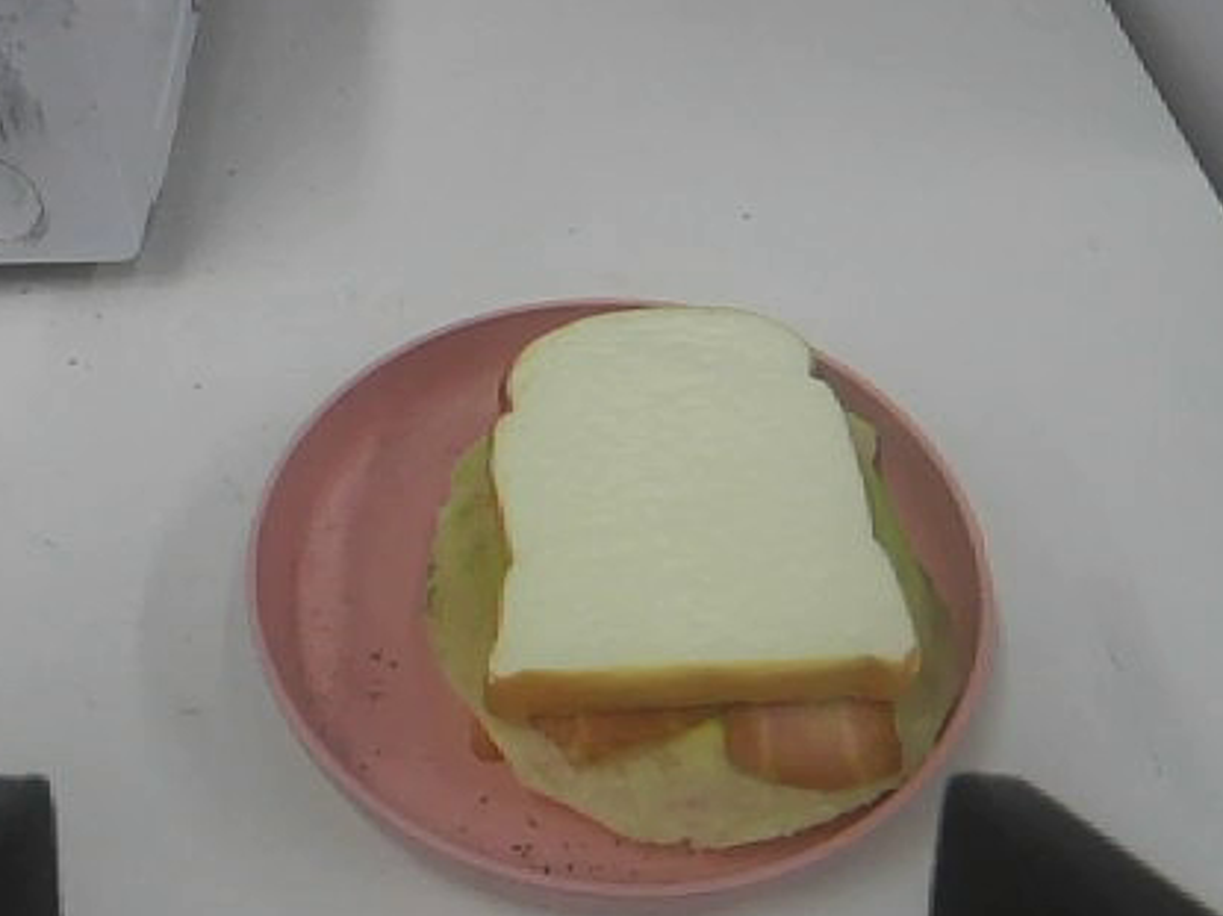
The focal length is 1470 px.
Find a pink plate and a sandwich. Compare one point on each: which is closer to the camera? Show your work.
Pink plate: at (358, 493), depth ≈ 45.8 cm
Sandwich: at (691, 628), depth ≈ 36.8 cm
Comparison: 36.8 < 45.8
Answer: sandwich
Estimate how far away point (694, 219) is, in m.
0.56
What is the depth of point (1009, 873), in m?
0.11
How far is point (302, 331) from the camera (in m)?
0.52
